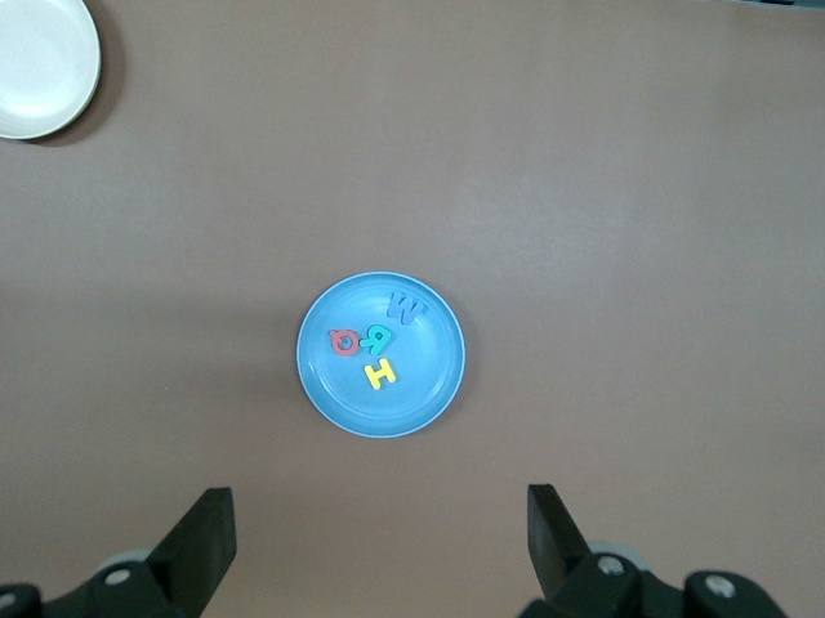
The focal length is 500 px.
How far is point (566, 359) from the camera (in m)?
0.604
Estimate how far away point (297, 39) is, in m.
0.584
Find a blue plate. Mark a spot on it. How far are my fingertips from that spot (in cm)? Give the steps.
Where the fingertips would meet: at (382, 492), depth ≈ 16.4 cm
Blue plate: at (382, 353), depth ≈ 60.3 cm
Ahead = object depth − fingertip depth = 60.3 − 16.4 = 43.9 cm
Right of the fingertips ≈ -2.9 cm
Down from the fingertips ≈ -0.9 cm
Total distance = √(ahead² + right² + down²) = √(43.9² + (-2.9)² + (-0.9)²) = 44.0 cm
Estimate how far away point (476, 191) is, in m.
0.592
